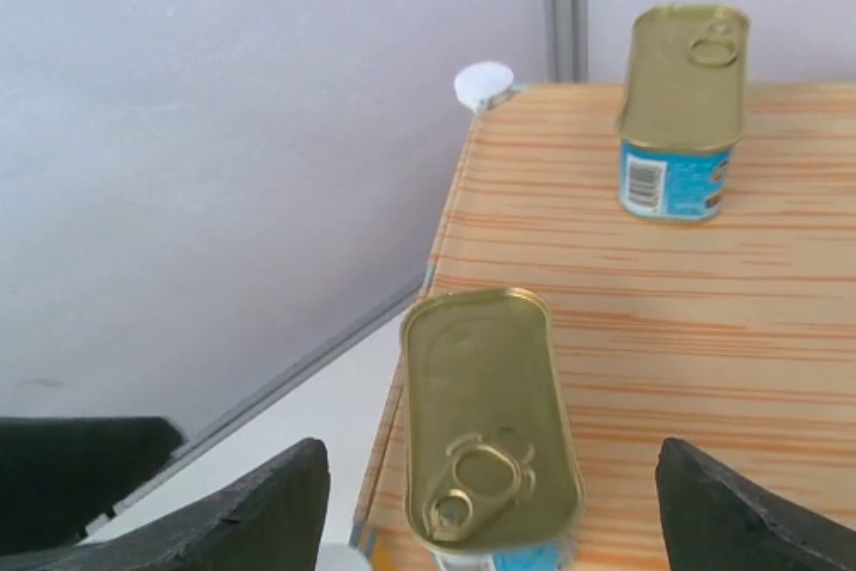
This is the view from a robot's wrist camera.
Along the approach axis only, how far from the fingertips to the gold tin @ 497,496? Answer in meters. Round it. 0.02
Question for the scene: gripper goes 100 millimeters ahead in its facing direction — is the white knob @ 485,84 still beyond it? yes
